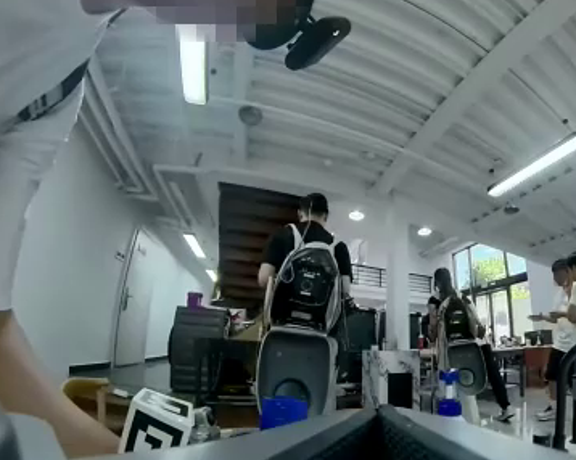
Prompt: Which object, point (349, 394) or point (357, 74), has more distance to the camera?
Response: point (349, 394)

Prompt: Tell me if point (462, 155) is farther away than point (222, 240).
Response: no

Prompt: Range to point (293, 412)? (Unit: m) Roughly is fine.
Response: 0.2

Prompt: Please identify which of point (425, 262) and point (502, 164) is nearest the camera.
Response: point (502, 164)

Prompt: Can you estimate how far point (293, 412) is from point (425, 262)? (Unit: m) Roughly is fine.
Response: 5.9

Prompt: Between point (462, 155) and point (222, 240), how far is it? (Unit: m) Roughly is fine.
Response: 3.4

